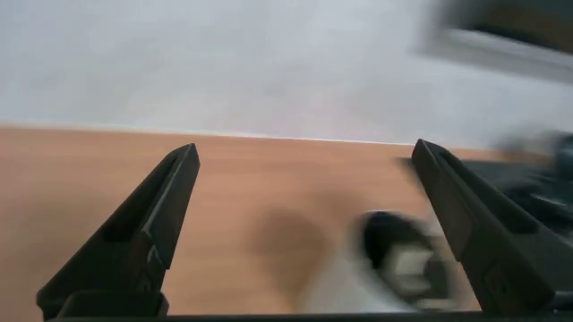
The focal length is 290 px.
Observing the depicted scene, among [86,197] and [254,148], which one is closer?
[86,197]

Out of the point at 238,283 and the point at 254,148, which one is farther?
the point at 254,148

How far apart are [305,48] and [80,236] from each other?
1.826 ft

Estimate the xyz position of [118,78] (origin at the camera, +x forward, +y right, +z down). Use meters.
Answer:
(0.576, -0.334, -0.173)

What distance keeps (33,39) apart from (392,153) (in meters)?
0.885

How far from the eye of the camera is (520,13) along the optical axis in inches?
25.91

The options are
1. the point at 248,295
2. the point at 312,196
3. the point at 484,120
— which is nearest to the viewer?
the point at 248,295

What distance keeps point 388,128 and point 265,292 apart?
62.5 cm

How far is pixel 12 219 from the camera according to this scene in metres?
0.449

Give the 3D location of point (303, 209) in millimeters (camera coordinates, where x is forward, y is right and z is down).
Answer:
(634, 38, 97)

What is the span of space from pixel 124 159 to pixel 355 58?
1.841 feet

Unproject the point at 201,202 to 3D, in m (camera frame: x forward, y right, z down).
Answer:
(0.571, -0.165, 0.074)

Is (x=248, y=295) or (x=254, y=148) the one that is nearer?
(x=248, y=295)

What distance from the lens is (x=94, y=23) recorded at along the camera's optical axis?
0.514m

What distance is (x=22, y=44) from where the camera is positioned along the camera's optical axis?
1.656ft

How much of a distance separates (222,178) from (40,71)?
390 mm

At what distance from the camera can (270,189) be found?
649 mm

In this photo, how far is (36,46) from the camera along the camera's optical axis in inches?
20.17

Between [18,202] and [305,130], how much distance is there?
0.617 meters

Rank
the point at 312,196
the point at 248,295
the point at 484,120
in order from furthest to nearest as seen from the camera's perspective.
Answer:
1. the point at 484,120
2. the point at 312,196
3. the point at 248,295

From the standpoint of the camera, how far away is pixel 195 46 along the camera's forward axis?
582 mm

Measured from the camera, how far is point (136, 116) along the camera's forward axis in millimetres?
640

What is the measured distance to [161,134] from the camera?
2.238 feet
